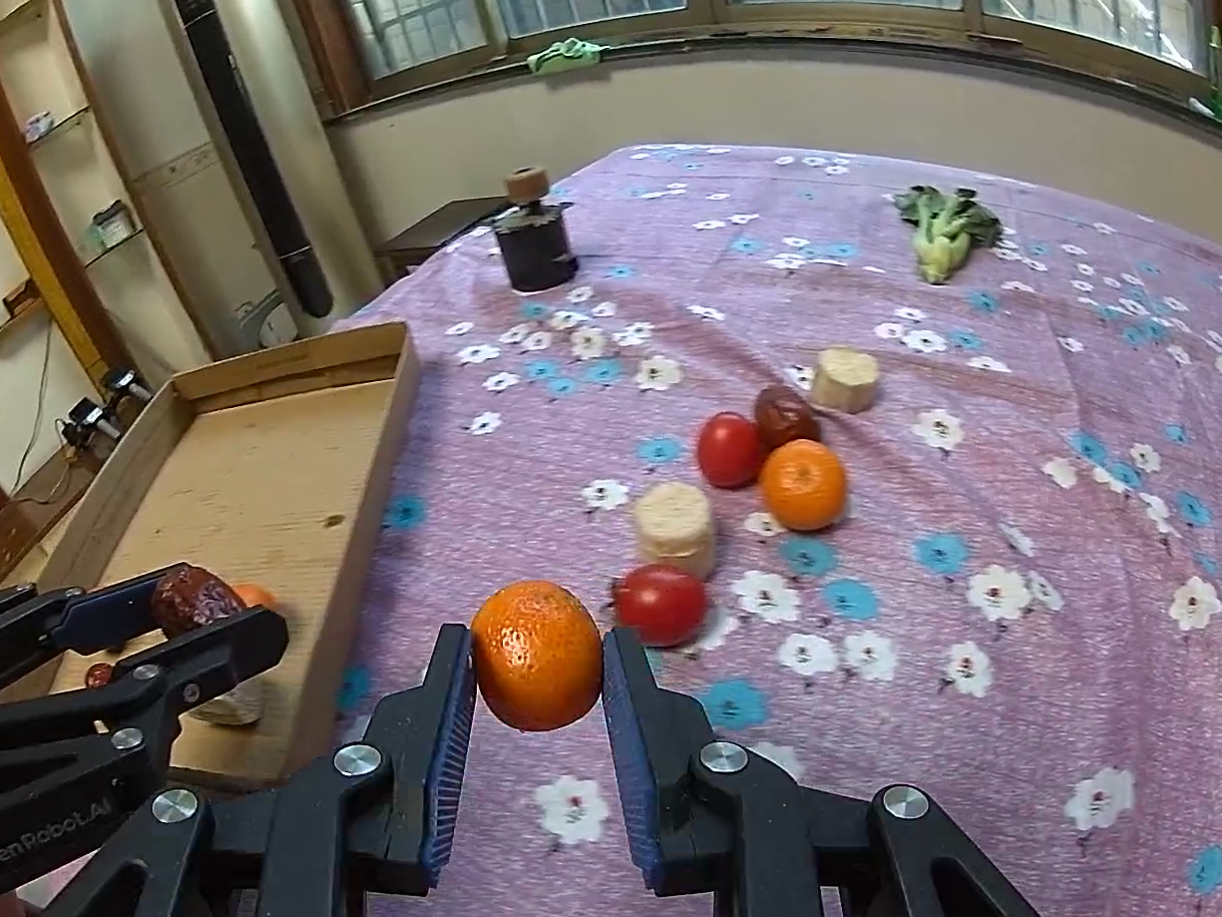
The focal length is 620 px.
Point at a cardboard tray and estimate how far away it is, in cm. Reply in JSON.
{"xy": [254, 470], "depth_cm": 35.9}
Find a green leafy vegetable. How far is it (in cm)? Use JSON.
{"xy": [953, 223], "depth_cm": 35.6}
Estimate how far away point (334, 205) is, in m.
1.838
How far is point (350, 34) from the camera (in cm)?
168.6
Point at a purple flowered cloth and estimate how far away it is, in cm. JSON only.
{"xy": [1041, 511], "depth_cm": 19.9}
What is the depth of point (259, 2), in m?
1.338
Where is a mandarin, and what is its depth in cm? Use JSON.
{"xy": [537, 642], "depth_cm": 11.7}
